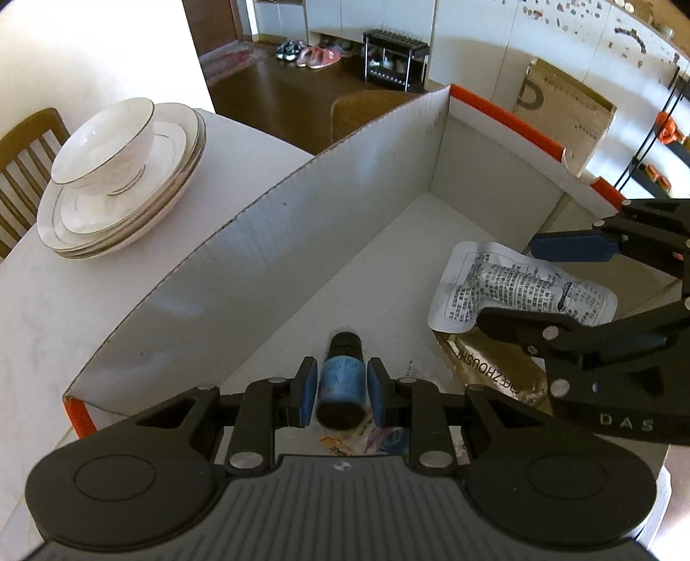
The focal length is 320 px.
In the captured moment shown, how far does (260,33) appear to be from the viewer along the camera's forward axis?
2090mm

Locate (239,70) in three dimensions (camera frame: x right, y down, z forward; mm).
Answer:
(-742, -1571, 1871)

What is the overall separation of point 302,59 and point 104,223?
2.202m

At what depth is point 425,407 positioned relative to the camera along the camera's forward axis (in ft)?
0.273

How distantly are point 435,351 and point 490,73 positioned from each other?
5.610 ft

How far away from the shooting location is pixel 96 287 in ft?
0.785

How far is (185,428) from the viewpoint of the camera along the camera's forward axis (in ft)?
0.219

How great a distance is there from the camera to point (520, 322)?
0.123m

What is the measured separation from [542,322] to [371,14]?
209.6 cm

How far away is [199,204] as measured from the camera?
0.276 m

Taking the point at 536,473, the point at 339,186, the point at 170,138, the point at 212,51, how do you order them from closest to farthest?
the point at 536,473 < the point at 339,186 < the point at 170,138 < the point at 212,51

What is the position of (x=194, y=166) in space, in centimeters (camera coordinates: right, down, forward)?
(-13.0, -10.6, 24.9)

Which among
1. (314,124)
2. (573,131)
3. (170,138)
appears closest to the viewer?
(170,138)

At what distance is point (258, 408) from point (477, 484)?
0.198 ft

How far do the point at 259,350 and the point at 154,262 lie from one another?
0.438ft

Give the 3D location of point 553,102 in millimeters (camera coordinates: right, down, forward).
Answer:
(927, -813, 1010)

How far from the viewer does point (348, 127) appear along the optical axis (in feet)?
1.105

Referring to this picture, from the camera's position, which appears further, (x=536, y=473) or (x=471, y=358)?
(x=471, y=358)

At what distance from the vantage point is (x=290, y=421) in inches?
3.90

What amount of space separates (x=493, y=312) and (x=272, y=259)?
0.113m

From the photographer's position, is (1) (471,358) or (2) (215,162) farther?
(2) (215,162)

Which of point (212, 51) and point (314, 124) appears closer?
point (314, 124)

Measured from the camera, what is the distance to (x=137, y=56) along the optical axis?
0.651 meters
